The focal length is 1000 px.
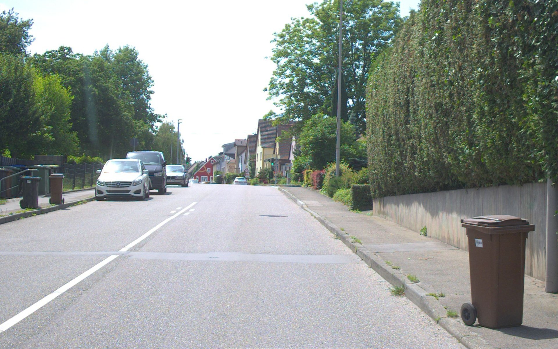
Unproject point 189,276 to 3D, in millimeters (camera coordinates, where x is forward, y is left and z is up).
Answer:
(12881, 1134, -1355)

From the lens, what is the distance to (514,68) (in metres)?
10.9

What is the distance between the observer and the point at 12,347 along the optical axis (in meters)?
7.95

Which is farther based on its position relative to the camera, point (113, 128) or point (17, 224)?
point (113, 128)

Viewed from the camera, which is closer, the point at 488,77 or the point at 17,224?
the point at 488,77

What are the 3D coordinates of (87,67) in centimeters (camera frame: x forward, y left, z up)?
(7262, 1385, 750)

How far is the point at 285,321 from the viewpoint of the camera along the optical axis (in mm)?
9490

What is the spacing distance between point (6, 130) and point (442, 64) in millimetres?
26379

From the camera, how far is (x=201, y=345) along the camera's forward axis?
8.12 metres

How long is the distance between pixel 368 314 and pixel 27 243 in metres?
9.24

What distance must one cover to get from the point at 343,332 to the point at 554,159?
3.01 meters

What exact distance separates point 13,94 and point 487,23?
95.8 ft

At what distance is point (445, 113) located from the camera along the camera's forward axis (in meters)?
15.2

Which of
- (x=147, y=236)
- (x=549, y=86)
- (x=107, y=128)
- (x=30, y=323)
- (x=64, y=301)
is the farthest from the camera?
(x=107, y=128)

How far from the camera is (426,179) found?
61.4 ft

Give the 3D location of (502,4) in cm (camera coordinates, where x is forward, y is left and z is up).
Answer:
(1113, -252, 185)

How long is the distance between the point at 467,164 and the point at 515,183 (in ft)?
7.01

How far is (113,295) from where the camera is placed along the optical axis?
1096cm

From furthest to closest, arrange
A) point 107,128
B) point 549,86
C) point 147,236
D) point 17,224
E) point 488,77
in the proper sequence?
1. point 107,128
2. point 17,224
3. point 147,236
4. point 488,77
5. point 549,86

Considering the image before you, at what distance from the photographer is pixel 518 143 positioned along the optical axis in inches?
452

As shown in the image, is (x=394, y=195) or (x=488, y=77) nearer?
(x=488, y=77)

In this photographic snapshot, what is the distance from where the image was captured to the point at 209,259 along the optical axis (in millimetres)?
15188

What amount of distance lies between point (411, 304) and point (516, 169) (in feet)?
7.49
